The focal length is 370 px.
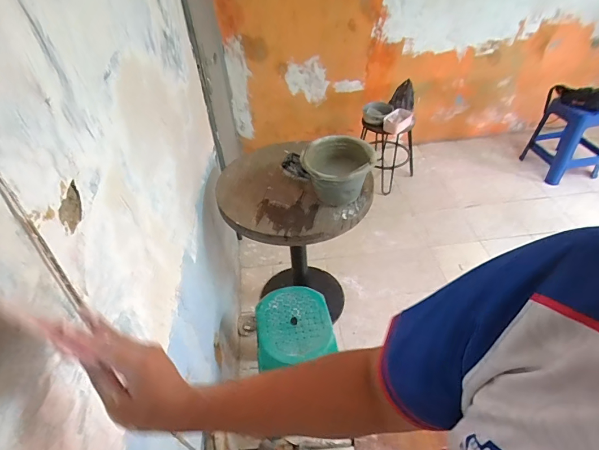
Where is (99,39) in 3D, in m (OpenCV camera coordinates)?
(-0.360, -0.333, 0.666)

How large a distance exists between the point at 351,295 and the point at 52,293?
1.54m

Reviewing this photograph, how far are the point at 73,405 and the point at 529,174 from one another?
2743mm

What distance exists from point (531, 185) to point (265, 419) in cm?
254.6

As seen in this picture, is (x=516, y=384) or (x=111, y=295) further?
(x=111, y=295)

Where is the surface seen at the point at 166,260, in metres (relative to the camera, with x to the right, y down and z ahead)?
(-0.323, 0.087, 0.900)

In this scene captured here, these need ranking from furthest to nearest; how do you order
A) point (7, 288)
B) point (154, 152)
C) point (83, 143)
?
point (154, 152), point (83, 143), point (7, 288)

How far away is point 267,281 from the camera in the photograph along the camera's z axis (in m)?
2.04

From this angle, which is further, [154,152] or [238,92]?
[238,92]

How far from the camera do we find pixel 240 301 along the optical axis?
1.90 m

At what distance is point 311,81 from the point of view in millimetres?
2618

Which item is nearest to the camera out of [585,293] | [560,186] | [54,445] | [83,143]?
[585,293]

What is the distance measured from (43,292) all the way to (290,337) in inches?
34.67

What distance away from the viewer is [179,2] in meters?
1.34

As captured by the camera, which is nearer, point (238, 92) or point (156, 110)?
point (156, 110)

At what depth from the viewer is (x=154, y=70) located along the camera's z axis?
97.7 centimetres

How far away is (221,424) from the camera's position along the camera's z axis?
41.2cm

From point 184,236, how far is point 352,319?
1.01 metres

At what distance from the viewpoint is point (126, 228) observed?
0.69m

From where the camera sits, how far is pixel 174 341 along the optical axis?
90.1 cm

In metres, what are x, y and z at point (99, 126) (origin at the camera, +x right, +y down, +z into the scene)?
(-0.338, -0.166, 0.627)

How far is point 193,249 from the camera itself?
1155 mm

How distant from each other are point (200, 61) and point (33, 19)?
1199mm
